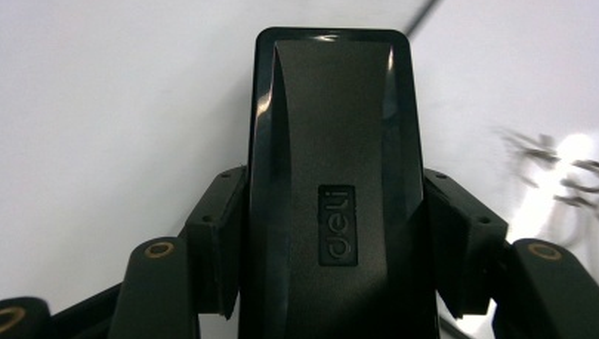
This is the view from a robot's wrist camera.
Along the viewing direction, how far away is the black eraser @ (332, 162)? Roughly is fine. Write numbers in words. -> eight centimetres
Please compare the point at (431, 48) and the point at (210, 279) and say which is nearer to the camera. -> the point at (210, 279)
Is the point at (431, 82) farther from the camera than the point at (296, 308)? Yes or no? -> yes
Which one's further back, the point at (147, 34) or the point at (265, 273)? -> the point at (147, 34)
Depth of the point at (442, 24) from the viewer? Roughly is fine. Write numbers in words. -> fourteen centimetres
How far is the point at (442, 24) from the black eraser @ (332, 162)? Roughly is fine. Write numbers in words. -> ten centimetres
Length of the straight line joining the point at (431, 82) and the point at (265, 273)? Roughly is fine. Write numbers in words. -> ten centimetres
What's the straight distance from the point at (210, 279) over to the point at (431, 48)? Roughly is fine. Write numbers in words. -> twelve centimetres
